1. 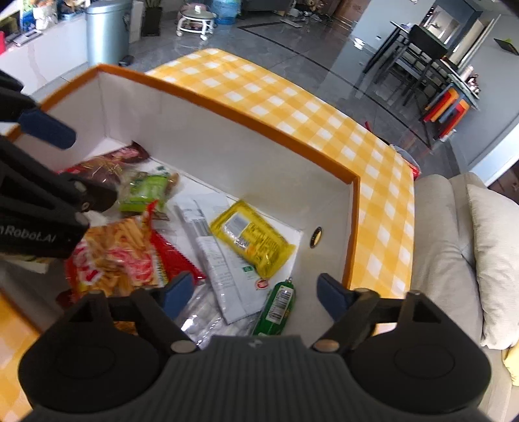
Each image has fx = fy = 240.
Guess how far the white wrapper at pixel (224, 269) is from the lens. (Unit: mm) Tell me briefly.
Roughly 213 millimetres from the viewpoint.

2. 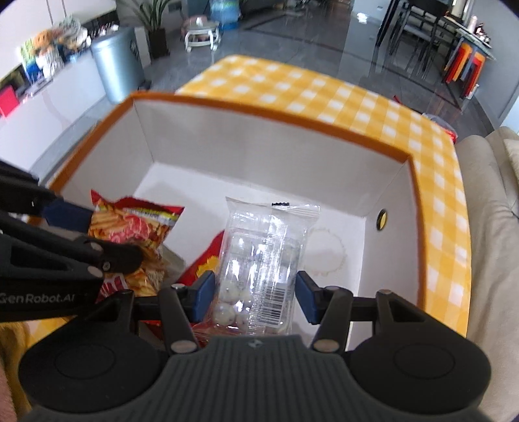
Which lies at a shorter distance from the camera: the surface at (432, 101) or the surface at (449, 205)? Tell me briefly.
Looks like the surface at (449, 205).

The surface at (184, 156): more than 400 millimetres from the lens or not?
No

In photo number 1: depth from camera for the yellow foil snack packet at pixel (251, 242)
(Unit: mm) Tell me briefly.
Around 231 millimetres.

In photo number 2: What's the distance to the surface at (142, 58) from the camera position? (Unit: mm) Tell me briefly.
Close to 1224 millimetres.

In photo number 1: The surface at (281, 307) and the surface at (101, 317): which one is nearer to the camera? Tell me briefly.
The surface at (101, 317), by the look of it.

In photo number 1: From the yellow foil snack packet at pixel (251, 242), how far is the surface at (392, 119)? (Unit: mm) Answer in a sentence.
I'd say 2041 millimetres.

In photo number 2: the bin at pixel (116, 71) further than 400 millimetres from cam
Yes

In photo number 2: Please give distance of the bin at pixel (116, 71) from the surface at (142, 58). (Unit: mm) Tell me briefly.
Approximately 447 millimetres.

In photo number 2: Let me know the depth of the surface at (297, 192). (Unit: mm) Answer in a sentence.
It's roughly 278 millimetres from the lens.

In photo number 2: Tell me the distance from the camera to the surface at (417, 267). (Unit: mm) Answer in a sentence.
I'd say 139 millimetres.

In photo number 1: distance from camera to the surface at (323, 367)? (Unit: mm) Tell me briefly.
About 47 millimetres from the camera.

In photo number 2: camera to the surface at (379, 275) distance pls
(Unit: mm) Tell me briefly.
Approximately 197 millimetres.

